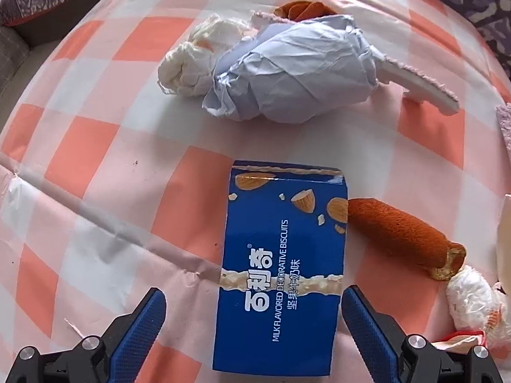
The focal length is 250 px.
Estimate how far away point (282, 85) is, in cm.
9.9
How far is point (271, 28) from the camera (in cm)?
10.4
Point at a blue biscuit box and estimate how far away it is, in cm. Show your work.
Location: (287, 213)
Opposite edges: (222, 264), (342, 275)
Span in pixels = sqrt((342 - 222)^2 + (275 - 264)^2) = 121 px
True span: about 5.2 cm
Distance from the camera = focal length * true span / span in pixels = 250 * 5.2 / 121 = 10.7 cm
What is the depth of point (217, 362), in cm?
10.1
